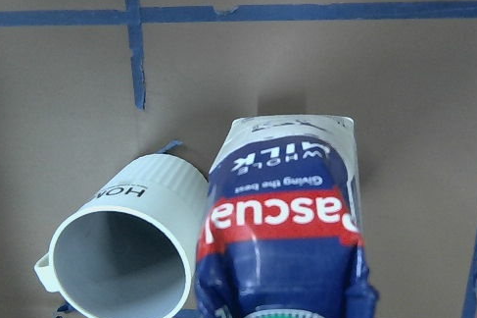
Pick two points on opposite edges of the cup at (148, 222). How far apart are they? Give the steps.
Physical size ≈ 12.0 cm
Endpoints: (86, 316), (189, 163)
Apparent size = sqrt((189 - 86)^2 + (316 - 163)^2) = 184 px
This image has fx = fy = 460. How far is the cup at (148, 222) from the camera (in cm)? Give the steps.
Distance from the camera = focal length * physical size / apparent size = 460 * 12.0 / 184 = 30.0 cm
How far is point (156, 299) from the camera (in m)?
0.289
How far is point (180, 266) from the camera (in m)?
0.311
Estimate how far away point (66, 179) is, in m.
0.355
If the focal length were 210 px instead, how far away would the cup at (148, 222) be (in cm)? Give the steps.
Distance from the camera = focal length * physical size / apparent size = 210 * 12.0 / 184 = 13.7 cm
